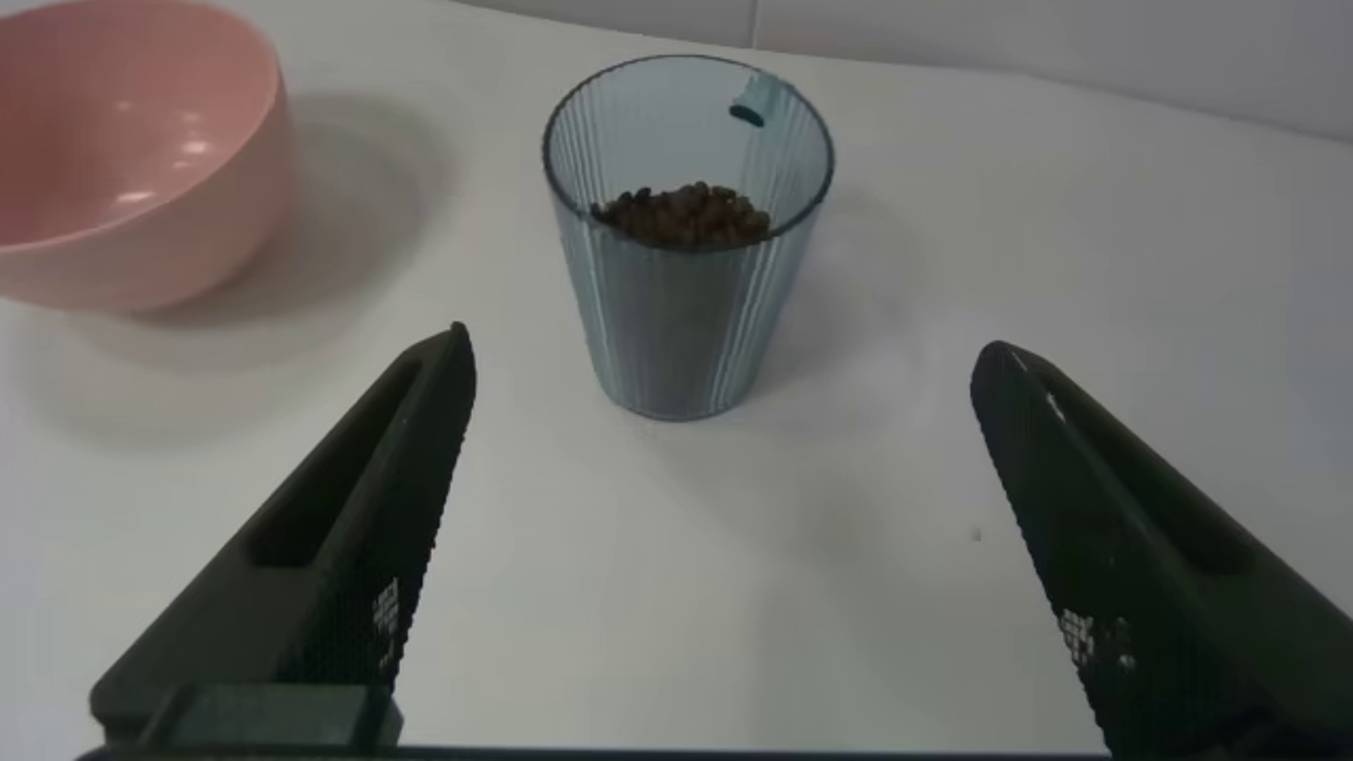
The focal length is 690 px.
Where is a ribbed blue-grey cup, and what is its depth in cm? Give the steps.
Location: (679, 119)
Endpoints: (665, 58), (744, 395)
Size in pixels = sqrt((744 - 665)**2 + (395 - 58)**2) = 346 px
Actual size ~ 12.2 cm
Depth = focal length * actual size / size in pixels = 690 * 12.2 / 346 = 24.3 cm
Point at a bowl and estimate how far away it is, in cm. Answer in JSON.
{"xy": [149, 165], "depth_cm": 31.7}
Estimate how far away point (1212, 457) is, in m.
0.28
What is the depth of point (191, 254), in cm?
25.0
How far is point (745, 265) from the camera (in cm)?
18.7
